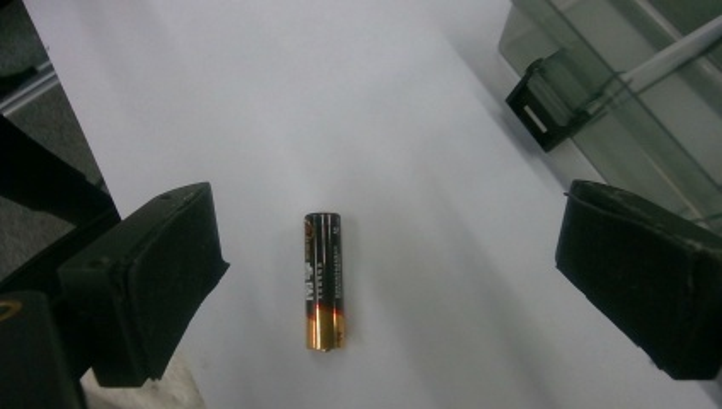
Query: How long is the battery, measured along its longest visible side, in centimeters? Tell me briefly.
Result: The estimate for the length of the battery is 4.9 centimetres.
Query: Tell me how wide the battery is. I need it in centimeters. Tell me briefly.
Result: For the battery, the width is 1.3 centimetres.
